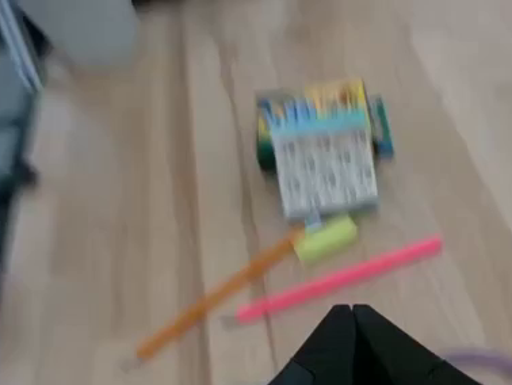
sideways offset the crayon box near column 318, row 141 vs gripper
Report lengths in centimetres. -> Left by 0.2 cm
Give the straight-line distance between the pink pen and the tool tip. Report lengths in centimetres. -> 21.4 cm
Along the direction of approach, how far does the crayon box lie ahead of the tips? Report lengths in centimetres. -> 25.6 cm
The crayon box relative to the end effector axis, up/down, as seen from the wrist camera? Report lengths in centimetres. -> Up by 1.1 cm
